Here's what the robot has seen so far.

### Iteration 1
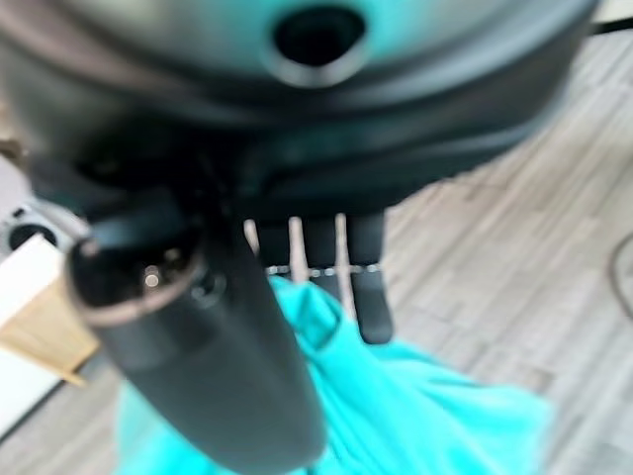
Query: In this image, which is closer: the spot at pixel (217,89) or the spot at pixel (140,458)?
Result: the spot at pixel (217,89)

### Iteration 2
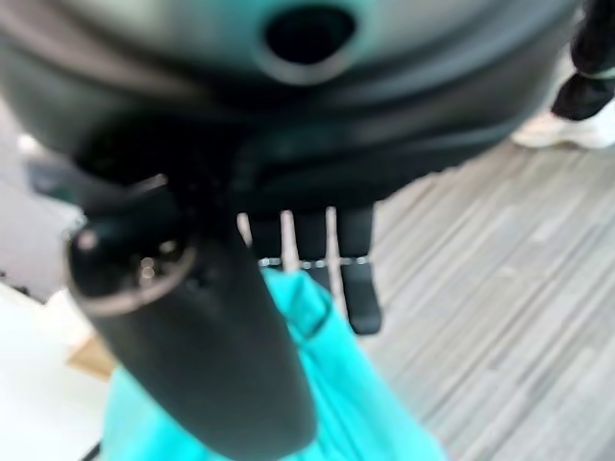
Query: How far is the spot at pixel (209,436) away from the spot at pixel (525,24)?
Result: 9.8 cm
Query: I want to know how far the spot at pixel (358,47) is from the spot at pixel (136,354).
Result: 6.4 cm
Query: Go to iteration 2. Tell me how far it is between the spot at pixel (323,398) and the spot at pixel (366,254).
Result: 6.4 cm

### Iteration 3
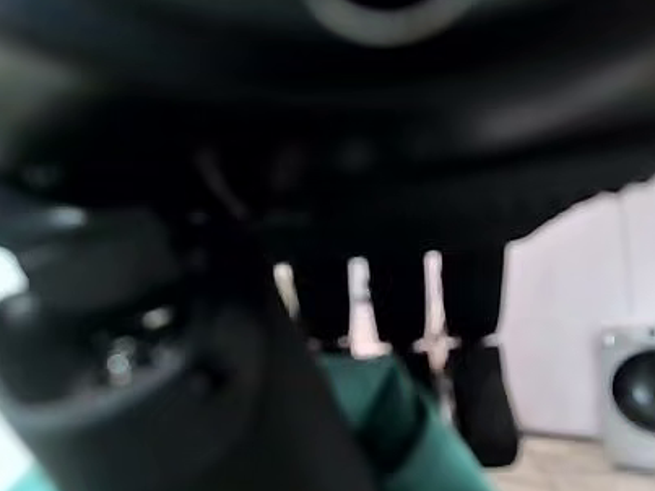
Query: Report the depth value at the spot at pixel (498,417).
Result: 10.8 cm
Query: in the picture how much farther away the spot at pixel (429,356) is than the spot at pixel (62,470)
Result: 6.0 cm
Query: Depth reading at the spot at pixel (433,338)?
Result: 11.8 cm
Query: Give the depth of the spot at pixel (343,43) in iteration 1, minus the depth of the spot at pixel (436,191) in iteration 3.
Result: -2.1 cm
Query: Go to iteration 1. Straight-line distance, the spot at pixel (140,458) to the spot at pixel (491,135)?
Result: 13.9 cm
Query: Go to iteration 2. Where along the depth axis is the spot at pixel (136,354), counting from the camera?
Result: 5.5 cm
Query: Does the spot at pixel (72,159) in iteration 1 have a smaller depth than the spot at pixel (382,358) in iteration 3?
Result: yep
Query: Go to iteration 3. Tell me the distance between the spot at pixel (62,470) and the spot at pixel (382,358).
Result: 4.8 cm
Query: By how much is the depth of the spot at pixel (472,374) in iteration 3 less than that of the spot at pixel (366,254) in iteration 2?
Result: 2.7 cm
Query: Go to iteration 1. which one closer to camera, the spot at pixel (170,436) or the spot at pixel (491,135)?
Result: the spot at pixel (491,135)
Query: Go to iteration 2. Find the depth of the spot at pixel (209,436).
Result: 6.7 cm
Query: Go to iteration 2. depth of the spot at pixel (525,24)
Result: 4.3 cm
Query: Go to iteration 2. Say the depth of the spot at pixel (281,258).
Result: 14.0 cm
